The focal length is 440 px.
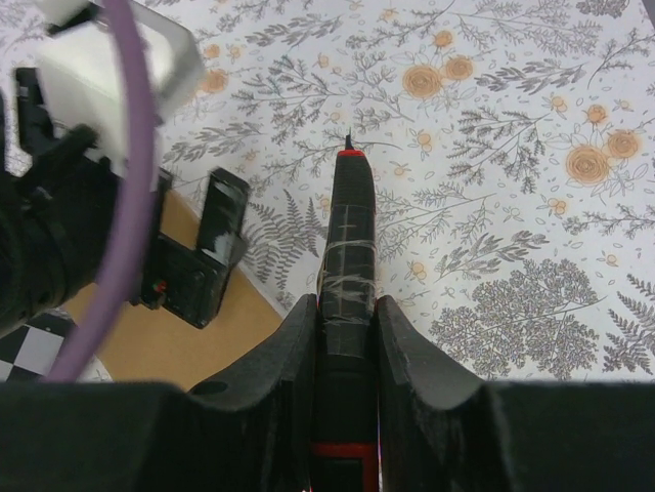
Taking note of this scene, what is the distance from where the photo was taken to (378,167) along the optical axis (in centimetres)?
43.8

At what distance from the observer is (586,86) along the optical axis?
1.413 feet

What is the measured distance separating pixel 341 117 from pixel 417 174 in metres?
0.10

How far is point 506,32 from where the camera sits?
458 millimetres

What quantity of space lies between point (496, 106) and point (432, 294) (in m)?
0.20

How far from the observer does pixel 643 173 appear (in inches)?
15.83

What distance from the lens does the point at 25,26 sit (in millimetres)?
540

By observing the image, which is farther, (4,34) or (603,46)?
(4,34)

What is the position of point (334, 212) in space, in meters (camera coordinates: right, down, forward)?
(0.003, -0.012, 0.160)

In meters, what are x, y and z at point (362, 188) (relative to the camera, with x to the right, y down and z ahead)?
(0.014, -0.022, 0.168)

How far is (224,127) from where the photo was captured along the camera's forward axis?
47.1 centimetres

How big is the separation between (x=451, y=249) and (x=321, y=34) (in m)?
0.28

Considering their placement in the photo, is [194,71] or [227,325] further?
[227,325]

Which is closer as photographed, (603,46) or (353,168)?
(353,168)

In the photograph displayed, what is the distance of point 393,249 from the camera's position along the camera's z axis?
1.363 ft

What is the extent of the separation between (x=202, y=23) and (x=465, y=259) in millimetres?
392

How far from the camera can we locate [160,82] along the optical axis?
19.0 centimetres

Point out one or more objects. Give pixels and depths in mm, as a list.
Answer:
- black tape-wrapped cutter [350,236]: 149 mm
